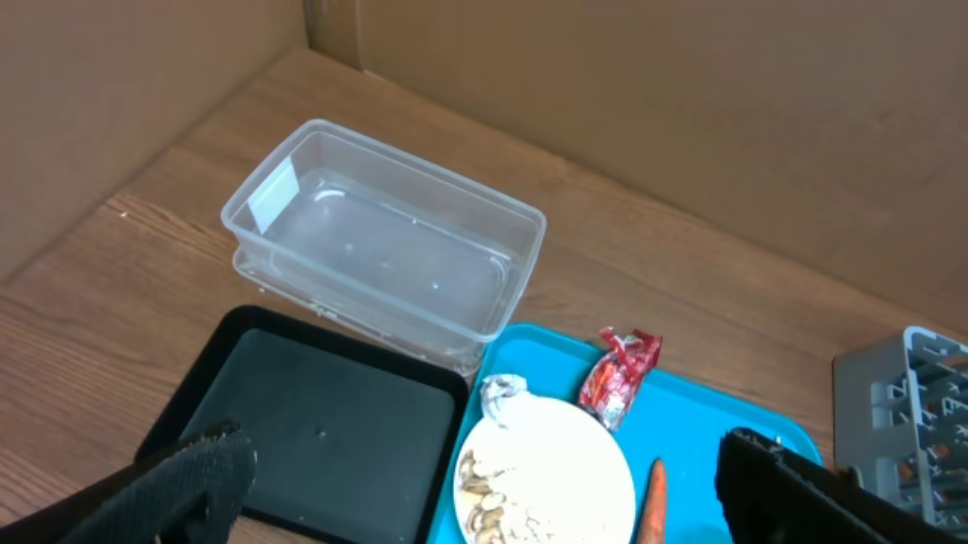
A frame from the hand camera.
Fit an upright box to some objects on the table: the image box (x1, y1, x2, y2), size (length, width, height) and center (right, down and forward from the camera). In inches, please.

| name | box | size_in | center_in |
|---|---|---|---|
| clear plastic container | [221, 121, 546, 375] | [12.6, 7.6, 3.8] | [-4.2, -1.2, 22.9] |

